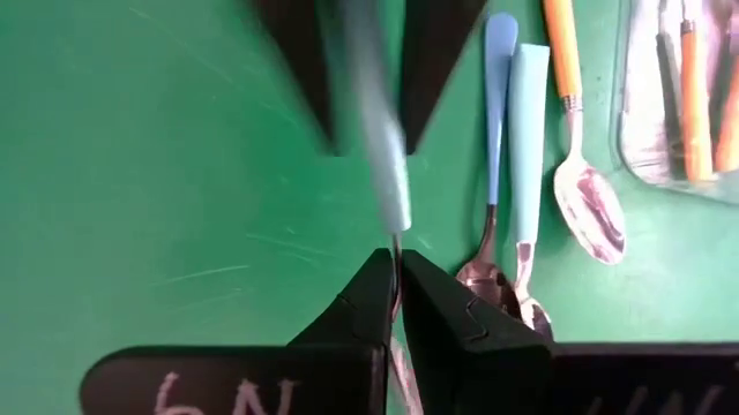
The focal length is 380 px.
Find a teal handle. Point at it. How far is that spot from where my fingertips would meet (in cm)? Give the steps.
Where the fingertips would meet: pixel (403, 269), depth ≈ 10.9 cm
Teal handle: pixel (529, 65), depth ≈ 20.6 cm
Ahead = object depth − fingertip depth = 20.6 − 10.9 = 9.7 cm
Right of the fingertips ≈ 7.9 cm
Down from the fingertips ≈ -9.6 cm
Distance = √(ahead² + right² + down²) = √(9.7² + 7.9² + (-9.6)²) = 15.8 cm
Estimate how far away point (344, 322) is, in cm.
6.5
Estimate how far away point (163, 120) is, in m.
0.167
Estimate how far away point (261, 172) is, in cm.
17.7
